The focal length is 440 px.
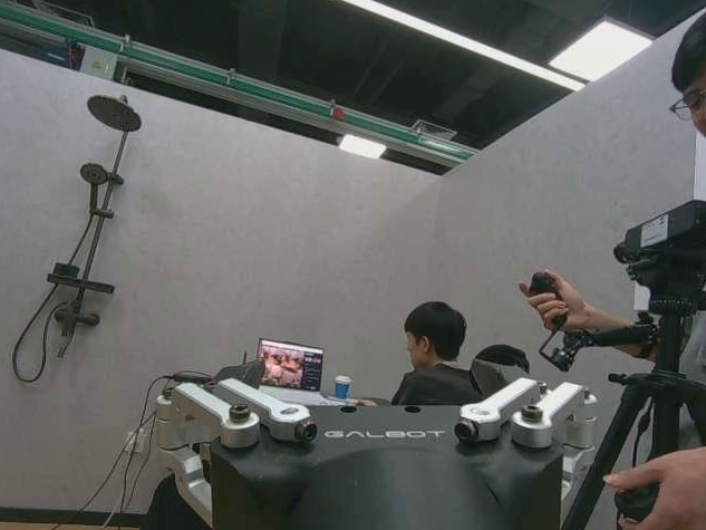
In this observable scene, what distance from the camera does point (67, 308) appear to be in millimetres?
2090

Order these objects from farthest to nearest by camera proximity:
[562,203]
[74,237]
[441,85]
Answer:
[441,85] → [74,237] → [562,203]

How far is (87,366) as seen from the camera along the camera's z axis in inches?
83.79

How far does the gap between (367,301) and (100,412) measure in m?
1.50

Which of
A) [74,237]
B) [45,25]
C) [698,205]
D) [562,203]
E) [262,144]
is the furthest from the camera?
[45,25]

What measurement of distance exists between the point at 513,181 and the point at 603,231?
63.5 centimetres

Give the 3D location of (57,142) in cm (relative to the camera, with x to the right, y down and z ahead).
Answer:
(-151.6, -63.0, 220.5)

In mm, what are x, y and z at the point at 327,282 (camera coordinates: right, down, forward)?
(-149, 104, 2531)

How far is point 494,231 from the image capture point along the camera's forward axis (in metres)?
2.11

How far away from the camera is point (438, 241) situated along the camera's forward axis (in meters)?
2.66

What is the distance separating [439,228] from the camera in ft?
8.79

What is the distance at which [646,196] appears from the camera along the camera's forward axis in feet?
4.44

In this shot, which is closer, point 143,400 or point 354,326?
point 143,400

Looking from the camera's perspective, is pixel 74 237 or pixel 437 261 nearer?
pixel 74 237

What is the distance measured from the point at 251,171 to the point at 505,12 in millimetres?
2958

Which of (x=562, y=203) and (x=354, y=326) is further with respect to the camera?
(x=354, y=326)

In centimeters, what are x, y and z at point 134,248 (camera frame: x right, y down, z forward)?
(-114.0, -8.7, 225.4)

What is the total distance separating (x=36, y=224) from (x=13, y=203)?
144 mm

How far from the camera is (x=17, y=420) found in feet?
6.62

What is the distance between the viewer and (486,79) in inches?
167.37

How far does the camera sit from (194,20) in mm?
4601

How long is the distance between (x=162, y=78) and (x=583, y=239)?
156.20 inches

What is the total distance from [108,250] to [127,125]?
2.112ft
